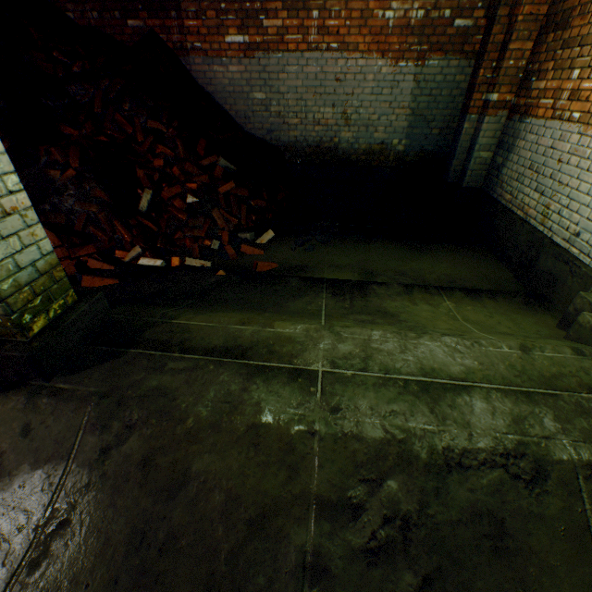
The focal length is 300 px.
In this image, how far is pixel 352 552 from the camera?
1.31 metres

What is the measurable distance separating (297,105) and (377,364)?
16.3ft

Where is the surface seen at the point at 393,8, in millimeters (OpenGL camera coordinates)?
(1406, 4139, -4266)

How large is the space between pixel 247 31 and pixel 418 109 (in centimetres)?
300

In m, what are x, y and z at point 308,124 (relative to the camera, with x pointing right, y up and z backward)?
(0.22, 3.06, -5.28)

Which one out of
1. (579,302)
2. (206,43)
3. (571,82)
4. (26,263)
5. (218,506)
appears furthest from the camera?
(206,43)

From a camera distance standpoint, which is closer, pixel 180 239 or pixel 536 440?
pixel 536 440

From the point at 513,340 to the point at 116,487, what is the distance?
8.63ft

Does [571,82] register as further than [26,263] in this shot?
Yes

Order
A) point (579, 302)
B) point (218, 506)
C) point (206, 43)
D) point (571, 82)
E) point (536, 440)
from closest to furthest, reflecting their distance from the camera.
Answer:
point (218, 506) → point (536, 440) → point (579, 302) → point (571, 82) → point (206, 43)

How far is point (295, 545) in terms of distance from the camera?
133 cm

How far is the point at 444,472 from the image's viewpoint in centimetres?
144

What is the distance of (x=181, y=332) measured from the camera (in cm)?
212

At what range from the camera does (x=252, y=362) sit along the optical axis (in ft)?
6.26

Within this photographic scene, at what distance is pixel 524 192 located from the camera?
380cm

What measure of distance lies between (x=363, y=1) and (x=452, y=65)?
5.33 feet

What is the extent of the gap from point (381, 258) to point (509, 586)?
334 cm

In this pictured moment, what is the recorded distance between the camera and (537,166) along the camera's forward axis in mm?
3580

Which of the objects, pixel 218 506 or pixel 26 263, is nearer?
pixel 218 506

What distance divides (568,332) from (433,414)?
160cm

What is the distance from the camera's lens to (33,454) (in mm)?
1554

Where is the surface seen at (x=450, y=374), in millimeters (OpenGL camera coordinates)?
(962, -488, -1849)

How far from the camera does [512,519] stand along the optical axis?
1.35 metres
